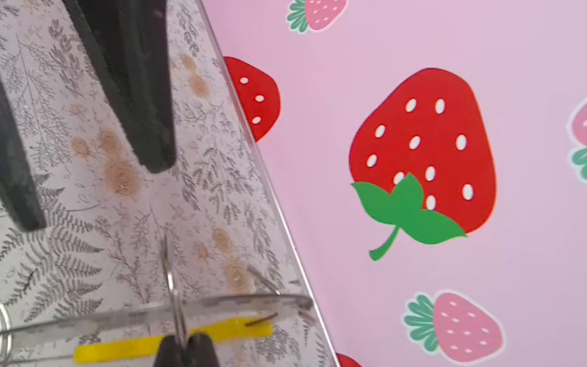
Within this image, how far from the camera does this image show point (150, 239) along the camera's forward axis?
482 mm

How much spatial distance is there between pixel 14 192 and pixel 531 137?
54.3 cm

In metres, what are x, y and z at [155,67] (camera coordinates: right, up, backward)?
(-0.033, 0.025, -0.104)

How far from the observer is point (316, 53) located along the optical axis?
67.7 cm

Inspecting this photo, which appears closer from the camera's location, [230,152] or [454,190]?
[454,190]

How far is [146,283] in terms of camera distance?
459 millimetres

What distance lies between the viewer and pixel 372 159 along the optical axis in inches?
25.03

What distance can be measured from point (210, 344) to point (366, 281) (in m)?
0.564

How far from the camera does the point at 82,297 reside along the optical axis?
15.80 inches

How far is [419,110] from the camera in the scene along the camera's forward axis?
602 mm

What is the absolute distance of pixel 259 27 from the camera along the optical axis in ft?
2.403

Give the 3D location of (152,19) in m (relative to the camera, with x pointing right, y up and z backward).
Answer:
(-0.033, 0.036, -0.101)

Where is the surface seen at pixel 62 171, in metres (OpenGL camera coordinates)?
(-0.230, 0.009, -0.430)

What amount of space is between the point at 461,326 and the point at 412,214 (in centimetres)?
11.7

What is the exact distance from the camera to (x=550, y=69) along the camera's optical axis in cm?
52.9

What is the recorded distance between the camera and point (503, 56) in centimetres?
55.0

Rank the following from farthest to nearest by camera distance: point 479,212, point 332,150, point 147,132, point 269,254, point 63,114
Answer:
point 332,150, point 269,254, point 479,212, point 63,114, point 147,132

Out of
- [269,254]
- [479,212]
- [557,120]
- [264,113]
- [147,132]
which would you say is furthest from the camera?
[264,113]

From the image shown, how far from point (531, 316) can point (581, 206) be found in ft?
0.368

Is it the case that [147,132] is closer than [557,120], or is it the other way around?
[147,132]

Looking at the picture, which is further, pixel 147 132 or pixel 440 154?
pixel 440 154

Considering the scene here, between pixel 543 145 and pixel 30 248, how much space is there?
19.89 inches

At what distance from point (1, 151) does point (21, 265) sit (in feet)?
1.115
